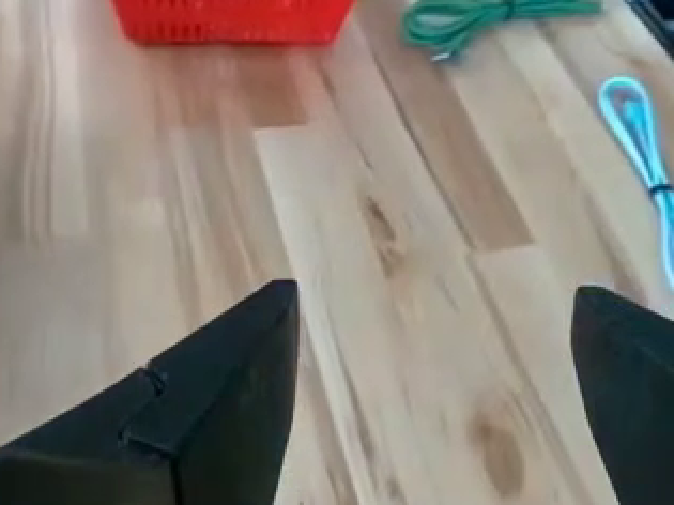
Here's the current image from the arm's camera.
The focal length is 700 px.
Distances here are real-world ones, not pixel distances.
Query: How far is the spot at 131,206 to the spot at 390,234? Don't use digits.
Result: five inches
Query: I'd like the distance from the camera to the spot at 274,127. Don't use digits.
Result: sixteen inches
Query: How long would a straight line from the spot at 506,294 to the spot at 206,294 be? Don't use digits.
Result: six inches
Query: Estimate the distance from the camera to the spot at 131,206. Don't use digits.
Result: fourteen inches
Query: I'd like to know the distance between the spot at 58,35 and the spot at 274,127. Don't use digits.
Result: six inches
Query: i need the depth for the spot at 506,294
Don't use digits.
Result: fourteen inches
Query: The spot at 454,499: less than 7.9 inches from camera?
Result: no
Query: Need depth of the spot at 58,35 from the camera. Don't use digits.
Result: sixteen inches
